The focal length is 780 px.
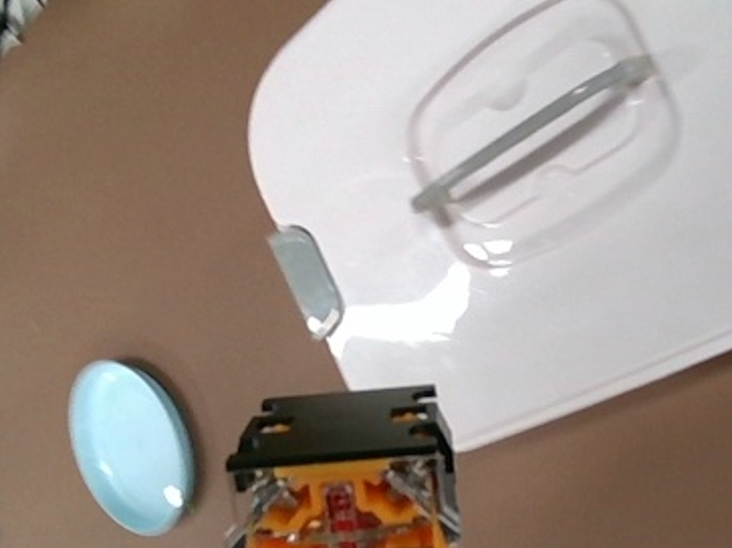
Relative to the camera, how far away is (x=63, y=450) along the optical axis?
91.0cm

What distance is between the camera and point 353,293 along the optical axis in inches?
16.36

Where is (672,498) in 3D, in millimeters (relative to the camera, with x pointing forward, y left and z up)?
(478, -197, -145)

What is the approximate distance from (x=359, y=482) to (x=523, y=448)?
44.8 cm

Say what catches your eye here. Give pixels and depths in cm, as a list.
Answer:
- switch (349, 518): 11.9 cm

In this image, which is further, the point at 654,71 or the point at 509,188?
the point at 509,188

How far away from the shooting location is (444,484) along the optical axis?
12.1 centimetres

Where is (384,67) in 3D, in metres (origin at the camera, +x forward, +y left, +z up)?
(0.391, -0.010, 0.101)

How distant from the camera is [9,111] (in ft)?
2.86

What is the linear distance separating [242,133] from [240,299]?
5.55 inches

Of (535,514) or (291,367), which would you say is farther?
(291,367)

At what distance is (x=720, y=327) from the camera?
11.95 inches

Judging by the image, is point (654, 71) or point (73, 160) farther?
point (73, 160)

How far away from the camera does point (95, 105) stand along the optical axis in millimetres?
781

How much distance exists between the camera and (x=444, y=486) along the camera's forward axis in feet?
0.40

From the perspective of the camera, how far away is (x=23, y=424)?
958mm

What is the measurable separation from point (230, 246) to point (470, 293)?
14.21 inches

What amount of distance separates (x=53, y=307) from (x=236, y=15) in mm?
409
